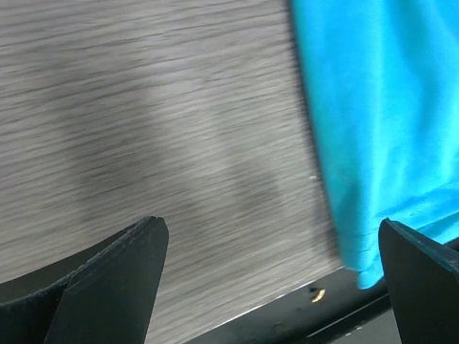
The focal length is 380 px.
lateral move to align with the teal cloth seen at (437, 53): right: 0.086 m
